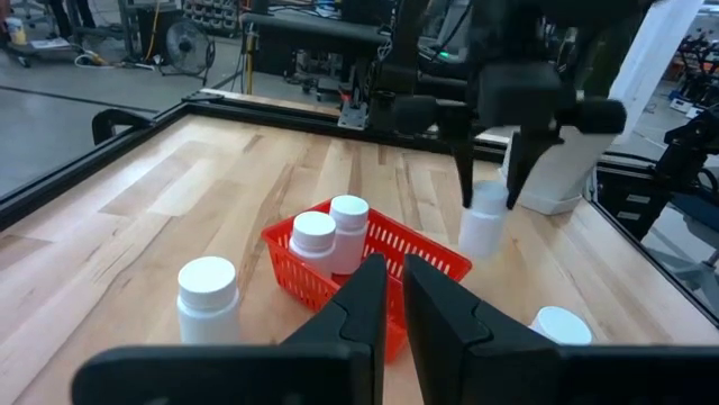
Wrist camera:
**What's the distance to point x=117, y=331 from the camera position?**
around 27.1 cm

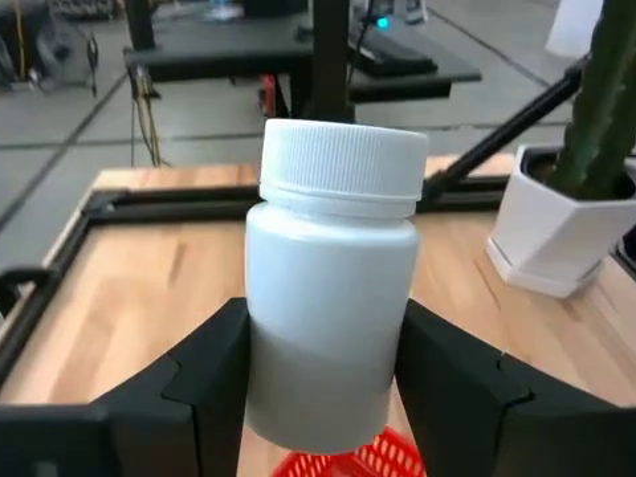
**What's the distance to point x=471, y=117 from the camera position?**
around 305.6 cm

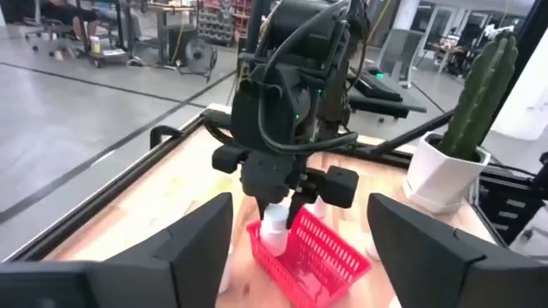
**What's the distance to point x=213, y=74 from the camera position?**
around 358.5 cm

